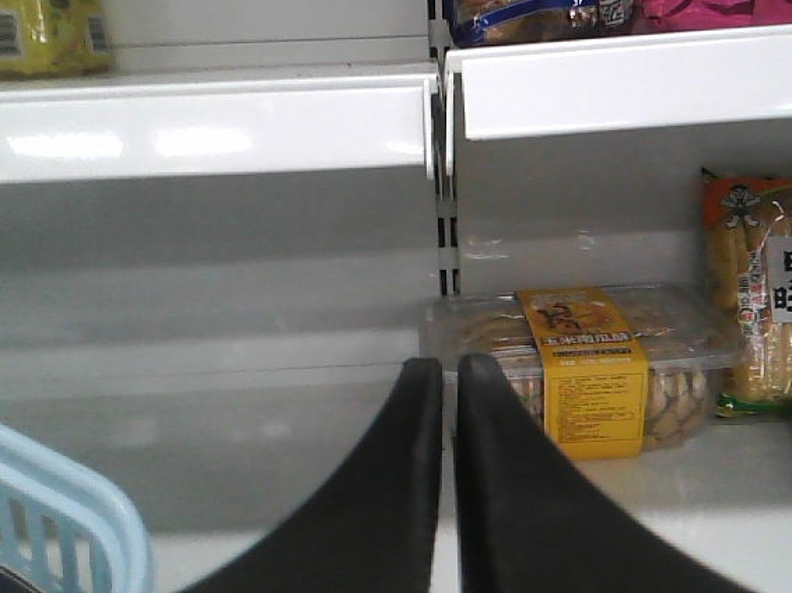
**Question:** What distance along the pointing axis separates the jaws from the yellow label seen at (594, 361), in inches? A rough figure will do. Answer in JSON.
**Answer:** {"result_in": 13}

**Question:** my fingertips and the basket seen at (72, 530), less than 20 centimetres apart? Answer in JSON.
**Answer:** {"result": false}

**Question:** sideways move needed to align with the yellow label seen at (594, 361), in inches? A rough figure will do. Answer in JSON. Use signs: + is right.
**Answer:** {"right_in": 4}

